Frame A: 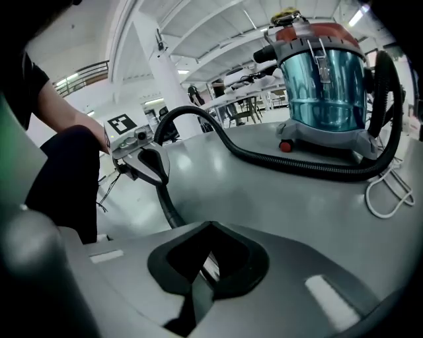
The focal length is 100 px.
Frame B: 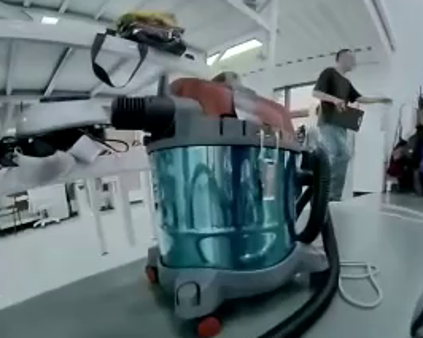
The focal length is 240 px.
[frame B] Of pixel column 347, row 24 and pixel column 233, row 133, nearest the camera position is pixel column 233, row 133.
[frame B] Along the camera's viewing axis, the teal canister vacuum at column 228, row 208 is 0.438 m out.
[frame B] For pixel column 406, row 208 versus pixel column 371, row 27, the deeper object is pixel column 371, row 27.
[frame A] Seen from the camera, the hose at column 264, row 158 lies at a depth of 0.296 m.
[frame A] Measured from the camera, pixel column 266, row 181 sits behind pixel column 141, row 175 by 0.083 m.
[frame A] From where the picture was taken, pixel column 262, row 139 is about 0.496 m away.
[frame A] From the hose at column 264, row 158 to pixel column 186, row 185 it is 0.291 m.
